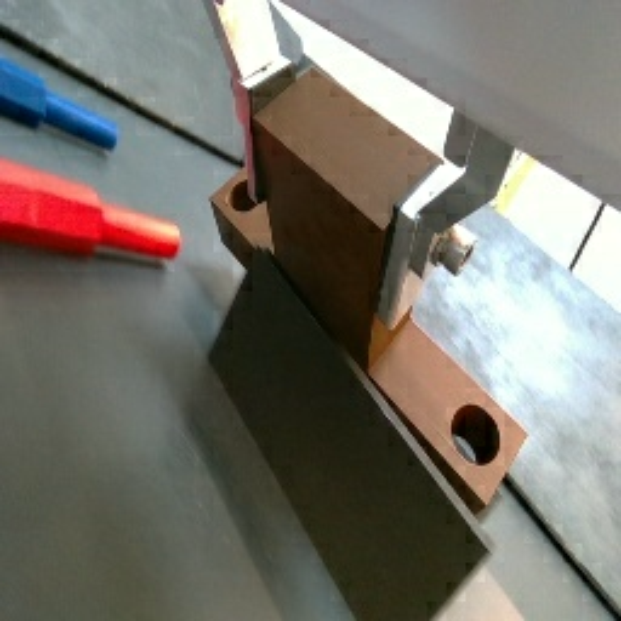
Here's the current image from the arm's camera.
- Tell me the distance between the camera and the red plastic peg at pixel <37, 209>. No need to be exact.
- 0.15 metres.
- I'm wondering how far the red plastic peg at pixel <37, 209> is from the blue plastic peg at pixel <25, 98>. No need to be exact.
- 0.10 metres.
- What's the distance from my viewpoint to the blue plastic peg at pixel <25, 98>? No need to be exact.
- 0.21 metres.
